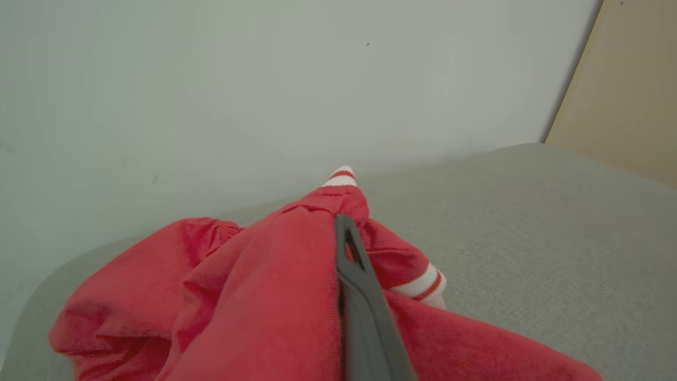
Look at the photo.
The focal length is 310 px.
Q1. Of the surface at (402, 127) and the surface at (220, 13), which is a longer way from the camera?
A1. the surface at (402, 127)

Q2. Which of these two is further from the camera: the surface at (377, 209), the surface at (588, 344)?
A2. the surface at (377, 209)

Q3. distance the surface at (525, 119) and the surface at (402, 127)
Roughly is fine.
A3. 43cm

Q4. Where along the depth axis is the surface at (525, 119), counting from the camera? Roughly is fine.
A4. 84cm

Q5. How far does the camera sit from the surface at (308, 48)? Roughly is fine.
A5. 47cm

